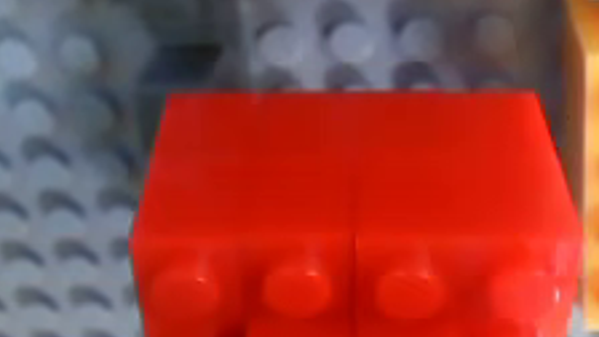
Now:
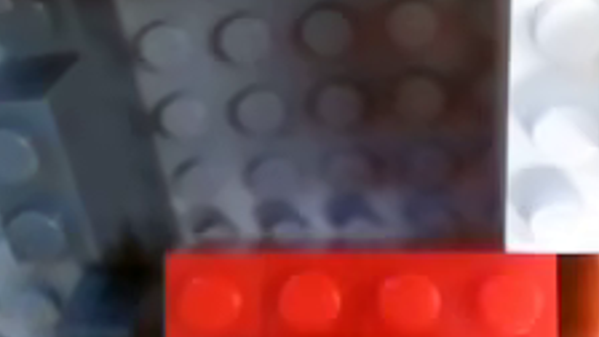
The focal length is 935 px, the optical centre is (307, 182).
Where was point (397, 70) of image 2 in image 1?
out of view
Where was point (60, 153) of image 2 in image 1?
out of view
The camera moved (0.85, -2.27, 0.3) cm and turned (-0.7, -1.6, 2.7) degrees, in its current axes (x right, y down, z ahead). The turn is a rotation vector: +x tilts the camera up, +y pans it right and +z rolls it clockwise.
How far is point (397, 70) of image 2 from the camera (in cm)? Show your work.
Same point in image 1: out of view, so can't triangulate
Depth ≈ 8.5 cm
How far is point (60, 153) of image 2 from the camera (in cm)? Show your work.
Same point in image 1: out of view, so can't triangulate
Depth ≈ 7.2 cm
